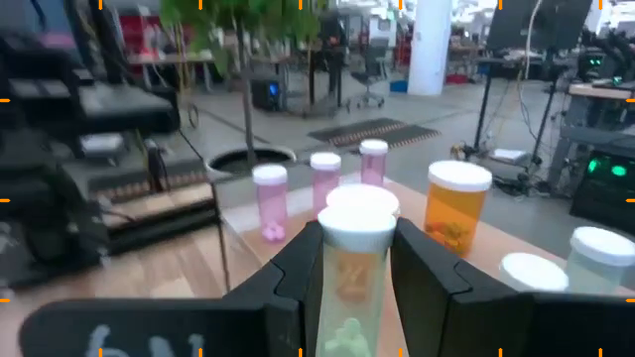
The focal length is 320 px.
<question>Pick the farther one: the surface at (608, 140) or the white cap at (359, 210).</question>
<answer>The surface at (608, 140), it's more distant.</answer>
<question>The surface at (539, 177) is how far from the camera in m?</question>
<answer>2.28 m or so.</answer>
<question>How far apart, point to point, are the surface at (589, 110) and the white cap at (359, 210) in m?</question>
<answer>~2.46 m</answer>
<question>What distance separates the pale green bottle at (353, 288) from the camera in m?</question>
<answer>Roughly 0.11 m from the viewpoint.</answer>
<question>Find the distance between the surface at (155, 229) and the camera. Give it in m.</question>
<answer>Its depth is about 0.52 m.</answer>
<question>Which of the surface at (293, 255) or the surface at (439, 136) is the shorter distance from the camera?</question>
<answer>Going with the surface at (293, 255).</answer>
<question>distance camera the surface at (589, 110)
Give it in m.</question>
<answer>Close to 1.92 m.</answer>
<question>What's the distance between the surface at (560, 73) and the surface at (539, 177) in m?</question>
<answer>Best guess: 0.71 m.</answer>
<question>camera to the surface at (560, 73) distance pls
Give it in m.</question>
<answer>It's 1.97 m away.</answer>
